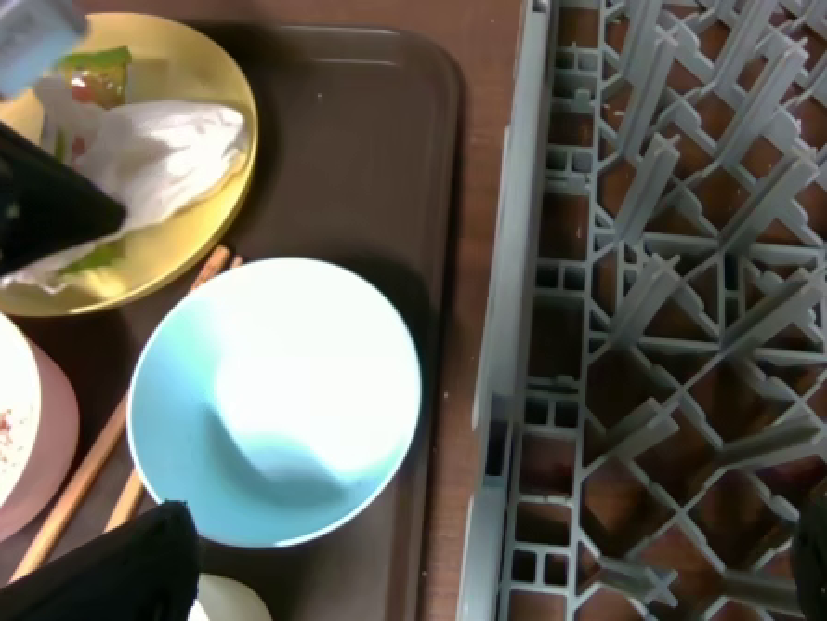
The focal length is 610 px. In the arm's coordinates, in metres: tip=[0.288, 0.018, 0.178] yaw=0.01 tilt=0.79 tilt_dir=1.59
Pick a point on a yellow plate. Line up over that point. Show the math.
Yellow plate: at (184, 71)
Spot straight below the gripper: (486, 557)
Error right in the image ≈ -0.169 m
Error up in the image ≈ 0.253 m
Image right, in the arm's axes = (cos(yaw), sin(yaw)) = (cos(0.01), sin(0.01)) = (1.000, 0.010)
Image up, in the arm's axes = (-sin(yaw), cos(yaw)) = (-0.010, 1.000)
Move = error right × image right + error up × image up = -0.169 × (1.000, 0.010) + 0.253 × (-0.010, 1.000) = (-0.172, 0.251) m
Target = tip + move = (0.288, 0.018) + (-0.172, 0.251) = (0.116, 0.269) m
Length of the move = √((-0.172)² + 0.251²) = 0.304 m
Lined up before moving (within 0.02 m)? 0.304 ≥ 0.02, so no
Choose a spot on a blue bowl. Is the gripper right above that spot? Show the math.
Blue bowl: at (275, 391)
Spot straight below the gripper: (486, 557)
Error right in the image ≈ -0.101 m
Error up in the image ≈ 0.074 m
Image right, in the arm's axes = (cos(yaw), sin(yaw)) = (cos(0.01), sin(0.01)) = (1.000, 0.010)
Image up, in the arm's axes = (-sin(yaw), cos(yaw)) = (-0.010, 1.000)
Move = error right × image right + error up × image up = -0.101 × (1.000, 0.010) + 0.074 × (-0.010, 1.000) = (-0.102, 0.073) m
Target = tip + move = (0.288, 0.018) + (-0.102, 0.073) = (0.186, 0.091) m
Length of the move = √((-0.102)² + 0.073²) = 0.125 m
Lined up (within 0.02 m)? 0.125 ≥ 0.02, so no
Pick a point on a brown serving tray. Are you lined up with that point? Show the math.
Brown serving tray: at (354, 84)
Spot straight below the gripper: (486, 557)
Error right in the image ≈ -0.079 m
Error up in the image ≈ 0.258 m
Image right, in the arm's axes = (cos(yaw), sin(yaw)) = (cos(0.01), sin(0.01)) = (1.000, 0.010)
Image up, in the arm's axes = (-sin(yaw), cos(yaw)) = (-0.010, 1.000)
Move = error right × image right + error up × image up = -0.079 × (1.000, 0.010) + 0.258 × (-0.010, 1.000) = (-0.082, 0.257) m
Target = tip + move = (0.288, 0.018) + (-0.082, 0.257) = (0.206, 0.275) m
Length of the move = √((-0.082)² + 0.257²) = 0.270 m
Lined up (within 0.02 m)? 0.270 ≥ 0.02, so no
